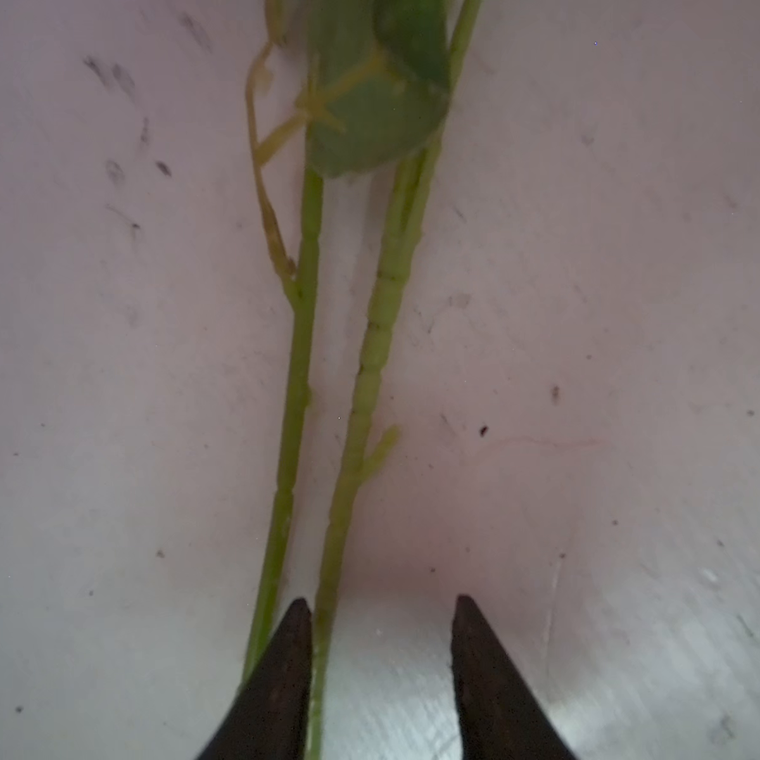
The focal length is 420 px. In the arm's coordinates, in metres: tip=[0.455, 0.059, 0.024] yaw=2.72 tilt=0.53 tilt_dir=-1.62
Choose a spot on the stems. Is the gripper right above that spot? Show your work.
Stems: pixel (365, 396)
Spot straight below the gripper: (376, 602)
Gap right in the image ≈ -0.003 m
Gap up in the image ≈ 0.047 m
Image right, in the arm's axes = (cos(yaw), sin(yaw)) = (cos(2.72), sin(2.72)) = (-0.912, 0.409)
Image up, in the arm's axes = (-sin(yaw), cos(yaw)) = (-0.409, -0.912)
Move = gap right × image right + gap up × image up = -0.003 × (-0.912, 0.409) + 0.047 × (-0.409, -0.912) = (-0.016, -0.044) m
Target = tip + move = (0.455, 0.059) + (-0.016, -0.044) = (0.439, 0.015) m
Length of the move = √((-0.016)² + (-0.044)²) = 0.047 m
Lined up (within 0.02 m)? 0.047 ≥ 0.02, so no
